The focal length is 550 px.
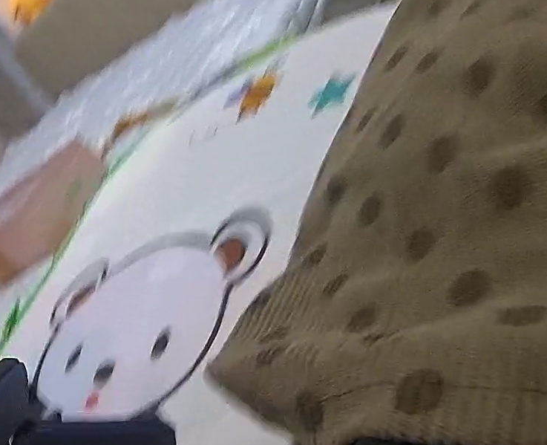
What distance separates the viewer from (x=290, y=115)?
443 mm

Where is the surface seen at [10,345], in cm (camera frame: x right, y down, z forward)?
(-23.1, 11.0, 44.4)

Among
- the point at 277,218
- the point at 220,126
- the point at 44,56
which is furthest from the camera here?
the point at 44,56

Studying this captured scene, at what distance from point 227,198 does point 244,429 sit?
20.6cm

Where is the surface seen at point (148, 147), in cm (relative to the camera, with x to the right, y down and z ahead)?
(-14.3, -8.7, 62.5)

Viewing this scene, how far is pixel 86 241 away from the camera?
1.721 feet

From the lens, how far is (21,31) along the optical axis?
192.4cm

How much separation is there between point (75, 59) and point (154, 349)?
183.9 cm

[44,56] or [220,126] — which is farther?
[44,56]

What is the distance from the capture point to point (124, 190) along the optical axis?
0.568 meters

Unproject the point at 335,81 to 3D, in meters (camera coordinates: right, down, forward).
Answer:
(0.053, -0.113, 0.438)

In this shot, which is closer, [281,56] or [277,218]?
[277,218]

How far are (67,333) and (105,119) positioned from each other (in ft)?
2.568

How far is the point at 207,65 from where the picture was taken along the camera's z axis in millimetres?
865

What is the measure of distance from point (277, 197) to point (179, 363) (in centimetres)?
12.7

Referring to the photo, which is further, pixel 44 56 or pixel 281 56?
pixel 44 56

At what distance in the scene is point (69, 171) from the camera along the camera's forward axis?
26.64 inches

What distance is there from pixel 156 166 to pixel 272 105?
147 millimetres

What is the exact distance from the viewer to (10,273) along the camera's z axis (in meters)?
0.617

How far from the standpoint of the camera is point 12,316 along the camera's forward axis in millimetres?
496

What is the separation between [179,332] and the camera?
1.053 feet

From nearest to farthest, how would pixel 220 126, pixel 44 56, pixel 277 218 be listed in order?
pixel 277 218
pixel 220 126
pixel 44 56

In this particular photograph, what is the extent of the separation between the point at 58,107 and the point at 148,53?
0.793 m
